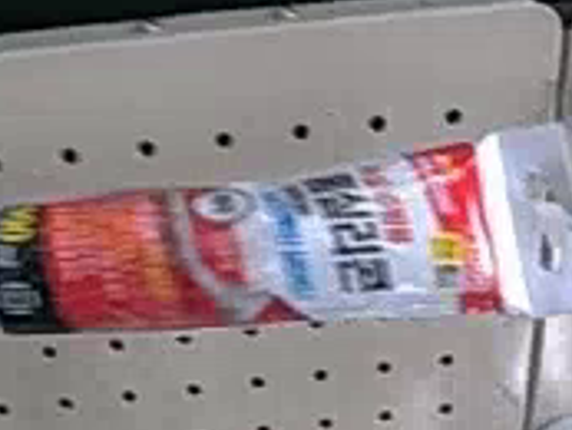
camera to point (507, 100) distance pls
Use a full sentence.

From the viewpoint of this photo, point (507, 100) is 272 millimeters away.

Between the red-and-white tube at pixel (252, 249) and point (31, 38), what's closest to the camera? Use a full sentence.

Comparing how far the red-and-white tube at pixel (252, 249) and point (31, 38) are from the camera, the nearer is the red-and-white tube at pixel (252, 249).

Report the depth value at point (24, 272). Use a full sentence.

Looking through the camera, point (24, 272) is about 174 millimeters away.

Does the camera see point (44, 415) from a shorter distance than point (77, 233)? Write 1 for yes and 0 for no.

0

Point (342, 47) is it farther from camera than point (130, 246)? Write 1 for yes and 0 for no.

1

